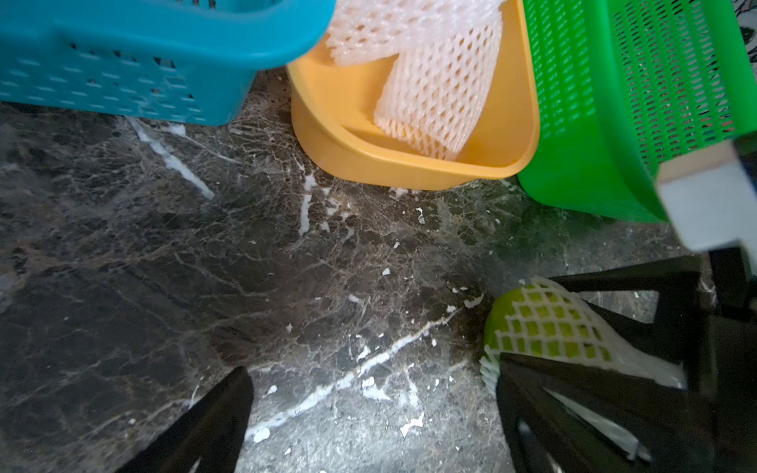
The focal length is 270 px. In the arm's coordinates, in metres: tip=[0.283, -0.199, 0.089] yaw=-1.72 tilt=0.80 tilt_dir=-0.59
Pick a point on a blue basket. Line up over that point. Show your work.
Blue basket: pixel (190, 76)
Going straight down, the gripper lands at: (322, 346)
Error right in the picture ≈ -0.070 m
Error up in the picture ≈ 0.103 m
Picture right, in the arm's axes = (cos(yaw), sin(yaw)) = (cos(-1.72), sin(-1.72)) = (-0.149, -0.989)
Picture up, in the arm's axes = (-sin(yaw), cos(yaw)) = (0.989, -0.149)
Move = error right · picture right + error up · picture up = -0.070 · (-0.149, -0.989) + 0.103 · (0.989, -0.149) = (0.112, 0.054) m
New position = tip + move = (0.283, -0.199) + (0.112, 0.054) = (0.395, -0.145) m
Distance to move = √(0.112² + 0.054²) = 0.124 m
Lined up already (within 0.02 m)? 0.124 ≥ 0.02, so no
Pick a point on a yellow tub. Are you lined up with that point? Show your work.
Yellow tub: pixel (335, 94)
Going straight down, the gripper lands at: (322, 346)
Error right in the picture ≈ 0.000 m
Error up in the picture ≈ 0.161 m
Picture right, in the arm's axes = (cos(yaw), sin(yaw)) = (cos(-1.72), sin(-1.72)) = (-0.149, -0.989)
Picture up, in the arm's axes = (-sin(yaw), cos(yaw)) = (0.989, -0.149)
Move = error right · picture right + error up · picture up = 0.000 · (-0.149, -0.989) + 0.161 · (0.989, -0.149) = (0.159, -0.024) m
New position = tip + move = (0.283, -0.199) + (0.159, -0.024) = (0.442, -0.223) m
Distance to move = √(0.159² + (-0.024)²) = 0.161 m
Lined up (within 0.02 m)? 0.161 ≥ 0.02, so no
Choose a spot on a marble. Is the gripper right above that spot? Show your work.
Marble: pixel (161, 286)
Going straight down, the gripper lands at: (322, 346)
Error right in the picture ≈ -0.086 m
Error up in the picture ≈ 0.033 m
Picture right, in the arm's axes = (cos(yaw), sin(yaw)) = (cos(-1.72), sin(-1.72)) = (-0.149, -0.989)
Picture up, in the arm's axes = (-sin(yaw), cos(yaw)) = (0.989, -0.149)
Move = error right · picture right + error up · picture up = -0.086 · (-0.149, -0.989) + 0.033 · (0.989, -0.149) = (0.045, 0.080) m
New position = tip + move = (0.283, -0.199) + (0.045, 0.080) = (0.328, -0.119) m
Distance to move = √(0.045² + 0.080²) = 0.092 m
Lined up (within 0.02 m)? 0.092 ≥ 0.02, so no
